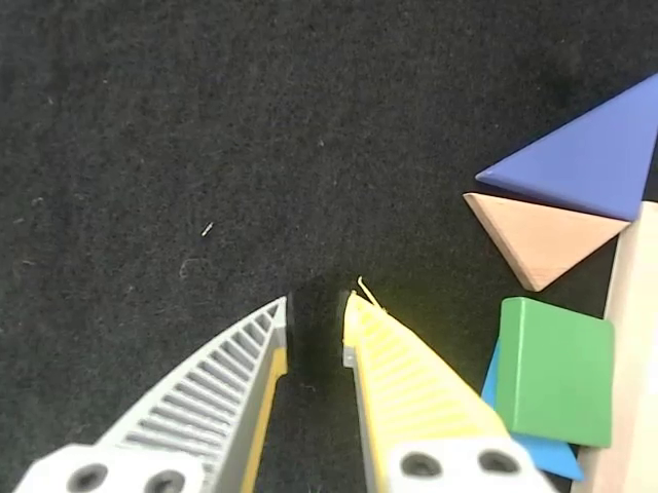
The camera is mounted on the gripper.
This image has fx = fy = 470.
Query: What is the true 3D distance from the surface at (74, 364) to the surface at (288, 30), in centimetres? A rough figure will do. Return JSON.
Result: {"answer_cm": 11}
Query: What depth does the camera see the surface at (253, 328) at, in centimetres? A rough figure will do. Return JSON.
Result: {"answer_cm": 11}
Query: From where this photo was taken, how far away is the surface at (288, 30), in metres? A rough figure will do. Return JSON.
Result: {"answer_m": 0.14}
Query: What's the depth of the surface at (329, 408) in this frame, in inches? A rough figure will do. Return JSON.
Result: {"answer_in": 5}
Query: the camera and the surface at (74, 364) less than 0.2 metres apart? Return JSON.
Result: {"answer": true}
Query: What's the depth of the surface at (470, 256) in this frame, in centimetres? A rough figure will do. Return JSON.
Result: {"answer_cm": 14}
